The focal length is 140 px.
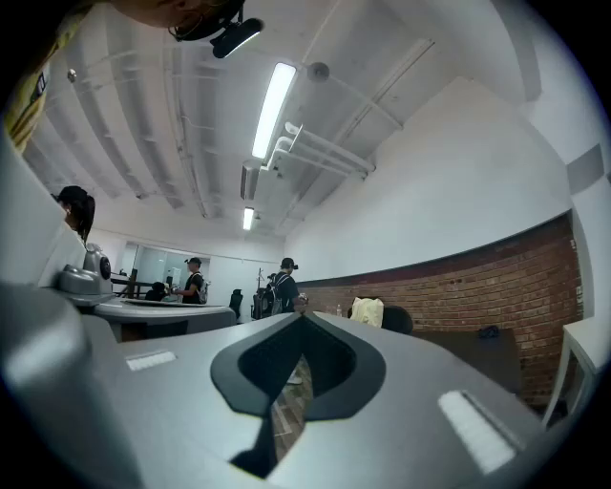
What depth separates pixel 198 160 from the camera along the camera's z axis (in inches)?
85.00

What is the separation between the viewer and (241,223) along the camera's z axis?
15.207 ft

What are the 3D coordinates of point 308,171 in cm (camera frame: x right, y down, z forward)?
(5.0, -126.5, 243.9)

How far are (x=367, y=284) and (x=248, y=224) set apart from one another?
3.14m

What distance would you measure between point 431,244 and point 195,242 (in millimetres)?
5610

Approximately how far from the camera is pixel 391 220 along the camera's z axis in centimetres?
151.0

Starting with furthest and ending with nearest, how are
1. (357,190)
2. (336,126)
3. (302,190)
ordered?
(302,190) → (357,190) → (336,126)

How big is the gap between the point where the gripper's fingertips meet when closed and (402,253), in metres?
1.60

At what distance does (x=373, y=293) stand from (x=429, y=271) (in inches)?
30.40

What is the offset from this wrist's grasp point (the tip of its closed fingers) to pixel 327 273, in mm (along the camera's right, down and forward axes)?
(399, 519, 2431)

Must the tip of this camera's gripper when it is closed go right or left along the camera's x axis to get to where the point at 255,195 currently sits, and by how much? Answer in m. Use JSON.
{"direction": "left", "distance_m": 0.874}

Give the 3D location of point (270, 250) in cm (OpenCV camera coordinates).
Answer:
(-120.2, 30.2, 480.4)

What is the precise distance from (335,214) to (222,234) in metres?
3.81

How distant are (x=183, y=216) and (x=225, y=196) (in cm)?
233.4

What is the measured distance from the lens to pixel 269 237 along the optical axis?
194.80 inches

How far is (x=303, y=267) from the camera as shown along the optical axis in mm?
3517

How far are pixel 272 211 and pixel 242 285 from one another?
2.43 m

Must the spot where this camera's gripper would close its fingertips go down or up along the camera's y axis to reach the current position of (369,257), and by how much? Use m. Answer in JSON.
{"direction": "down", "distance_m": 0.146}

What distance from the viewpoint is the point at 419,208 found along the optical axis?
121.0 centimetres

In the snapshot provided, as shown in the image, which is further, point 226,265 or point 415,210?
point 226,265

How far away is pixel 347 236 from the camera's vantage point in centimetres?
219.9

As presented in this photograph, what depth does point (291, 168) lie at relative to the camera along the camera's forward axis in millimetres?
2382

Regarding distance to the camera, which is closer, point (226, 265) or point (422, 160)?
point (422, 160)

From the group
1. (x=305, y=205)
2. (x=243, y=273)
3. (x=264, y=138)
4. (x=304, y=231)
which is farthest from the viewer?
(x=243, y=273)

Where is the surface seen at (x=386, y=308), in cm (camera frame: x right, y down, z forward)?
(37.8, 31.3, 59.6)

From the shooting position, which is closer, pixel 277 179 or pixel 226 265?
pixel 277 179

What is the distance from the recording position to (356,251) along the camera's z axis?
197.4cm
